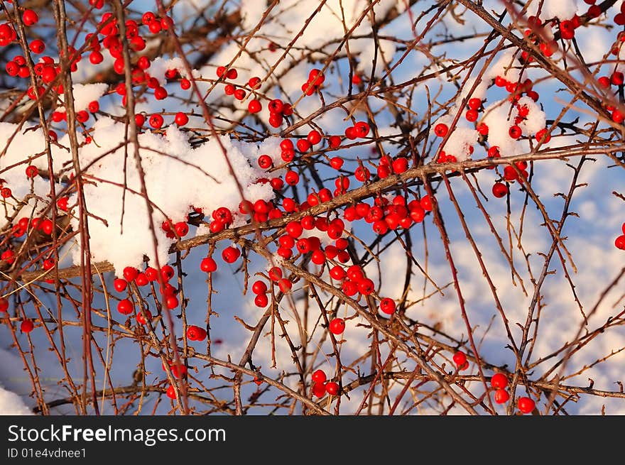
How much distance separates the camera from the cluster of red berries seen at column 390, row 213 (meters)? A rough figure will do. 0.35m
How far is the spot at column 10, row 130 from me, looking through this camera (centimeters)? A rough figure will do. 44cm
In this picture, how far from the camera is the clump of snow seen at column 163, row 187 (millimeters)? 374mm
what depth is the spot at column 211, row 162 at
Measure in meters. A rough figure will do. 0.38m
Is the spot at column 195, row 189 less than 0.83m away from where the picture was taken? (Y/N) Y
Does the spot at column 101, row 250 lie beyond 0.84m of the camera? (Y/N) N
